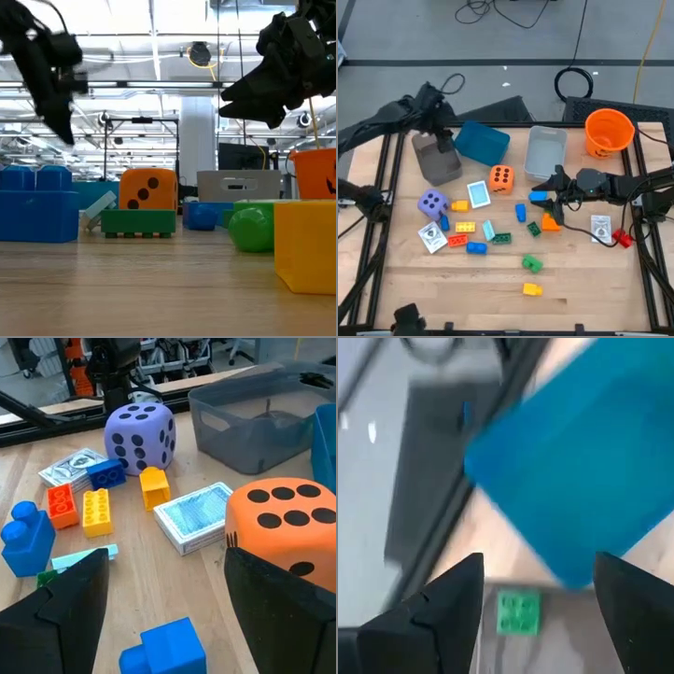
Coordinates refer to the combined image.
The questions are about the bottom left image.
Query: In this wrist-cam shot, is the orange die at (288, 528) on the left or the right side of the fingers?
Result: right
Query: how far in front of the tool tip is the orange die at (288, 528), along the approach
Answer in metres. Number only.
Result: 0.096
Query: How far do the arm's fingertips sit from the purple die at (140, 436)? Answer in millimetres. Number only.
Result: 298
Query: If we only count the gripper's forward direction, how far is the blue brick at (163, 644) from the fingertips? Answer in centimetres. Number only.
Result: 6.9
